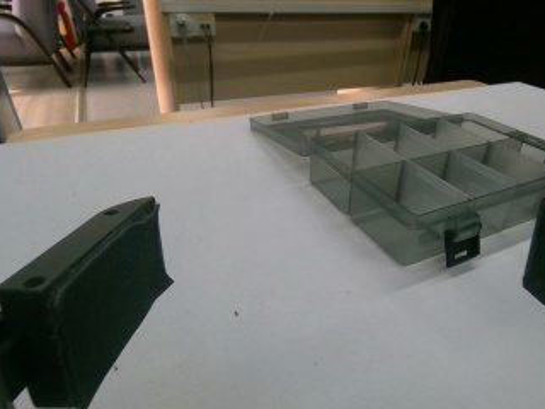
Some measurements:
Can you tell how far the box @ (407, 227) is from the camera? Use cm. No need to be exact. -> around 21 cm
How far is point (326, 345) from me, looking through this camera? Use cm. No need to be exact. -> around 19 cm
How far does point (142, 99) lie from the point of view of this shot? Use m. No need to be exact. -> around 2.80 m
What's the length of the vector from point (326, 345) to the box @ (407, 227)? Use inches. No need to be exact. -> around 3 in
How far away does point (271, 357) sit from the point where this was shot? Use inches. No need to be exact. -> around 7 in
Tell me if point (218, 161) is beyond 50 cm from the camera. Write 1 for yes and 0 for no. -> 0
